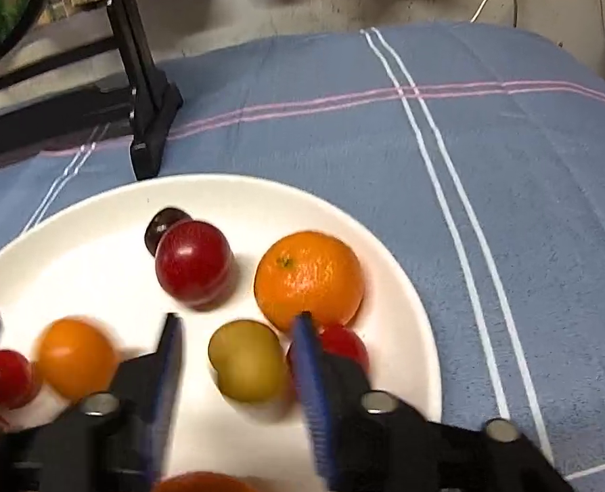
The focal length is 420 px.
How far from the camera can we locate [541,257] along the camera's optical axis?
0.607 feet

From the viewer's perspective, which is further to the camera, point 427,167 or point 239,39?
point 239,39

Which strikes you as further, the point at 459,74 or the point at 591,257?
the point at 459,74

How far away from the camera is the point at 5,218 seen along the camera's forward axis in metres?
0.294

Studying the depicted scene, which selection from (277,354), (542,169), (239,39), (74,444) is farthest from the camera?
(239,39)

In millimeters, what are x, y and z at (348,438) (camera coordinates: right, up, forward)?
(10, -38, 77)

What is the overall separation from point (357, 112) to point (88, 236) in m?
0.213

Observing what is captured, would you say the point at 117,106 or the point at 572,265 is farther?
the point at 117,106

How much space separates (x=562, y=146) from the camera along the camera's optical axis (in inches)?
9.47

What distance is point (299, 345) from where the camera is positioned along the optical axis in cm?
10.9

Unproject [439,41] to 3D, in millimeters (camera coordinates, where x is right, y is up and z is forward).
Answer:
(153, 213, 390)

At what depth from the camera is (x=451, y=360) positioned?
161 millimetres

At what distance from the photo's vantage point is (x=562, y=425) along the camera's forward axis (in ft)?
0.419

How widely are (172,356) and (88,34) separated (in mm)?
1090

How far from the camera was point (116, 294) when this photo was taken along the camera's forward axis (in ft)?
0.700

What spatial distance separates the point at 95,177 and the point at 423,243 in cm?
27.6

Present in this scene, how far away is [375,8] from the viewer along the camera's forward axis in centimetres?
85.1

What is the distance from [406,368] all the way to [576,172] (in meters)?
0.182

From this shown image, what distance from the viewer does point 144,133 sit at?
318 mm

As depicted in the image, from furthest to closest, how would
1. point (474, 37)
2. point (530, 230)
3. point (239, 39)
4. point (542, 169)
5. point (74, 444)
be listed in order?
point (239, 39)
point (474, 37)
point (542, 169)
point (530, 230)
point (74, 444)

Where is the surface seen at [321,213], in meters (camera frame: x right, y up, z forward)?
(0.009, 0.015, 0.201)

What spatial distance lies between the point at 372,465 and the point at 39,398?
17.3 cm

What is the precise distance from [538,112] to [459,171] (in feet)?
0.355
